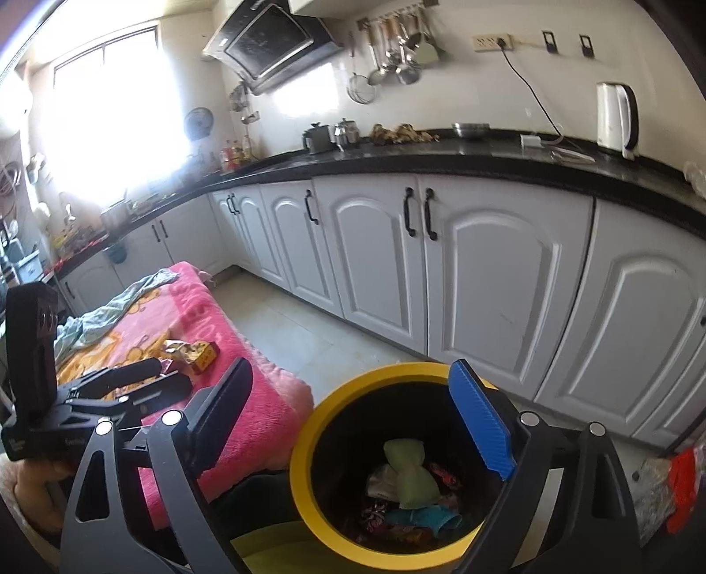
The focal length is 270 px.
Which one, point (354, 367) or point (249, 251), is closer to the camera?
point (354, 367)

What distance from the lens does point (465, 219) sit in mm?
537

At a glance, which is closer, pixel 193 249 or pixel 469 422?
pixel 469 422

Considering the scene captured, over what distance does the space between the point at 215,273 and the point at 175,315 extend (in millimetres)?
1485

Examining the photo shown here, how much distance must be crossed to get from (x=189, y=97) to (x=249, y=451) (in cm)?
269.6

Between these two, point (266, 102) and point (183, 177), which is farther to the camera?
point (183, 177)

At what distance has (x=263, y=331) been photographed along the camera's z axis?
1342 millimetres

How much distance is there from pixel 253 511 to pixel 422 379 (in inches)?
11.56

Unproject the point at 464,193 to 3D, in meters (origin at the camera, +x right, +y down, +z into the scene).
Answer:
(0.239, -0.204, 0.506)

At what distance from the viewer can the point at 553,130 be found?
0.619 meters

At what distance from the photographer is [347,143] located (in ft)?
3.391

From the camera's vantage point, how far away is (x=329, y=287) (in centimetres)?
110.3

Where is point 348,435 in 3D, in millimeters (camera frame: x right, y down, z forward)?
(-3, 208, 350)

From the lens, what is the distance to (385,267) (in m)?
0.806

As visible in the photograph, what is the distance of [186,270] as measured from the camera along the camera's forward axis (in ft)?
2.346

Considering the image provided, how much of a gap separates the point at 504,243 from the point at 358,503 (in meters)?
0.572

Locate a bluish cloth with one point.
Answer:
(110,314)

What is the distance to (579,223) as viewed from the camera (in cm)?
35.2
